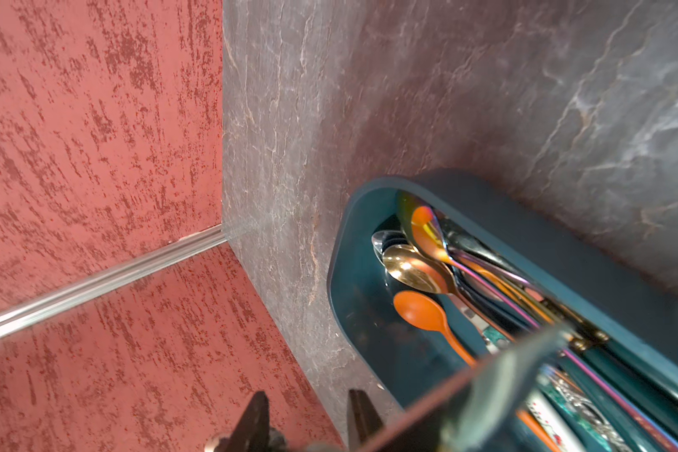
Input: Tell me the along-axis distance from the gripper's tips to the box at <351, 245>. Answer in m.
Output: 0.138
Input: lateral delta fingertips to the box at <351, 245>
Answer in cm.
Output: right by 3.3
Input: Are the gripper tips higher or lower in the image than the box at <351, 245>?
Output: lower
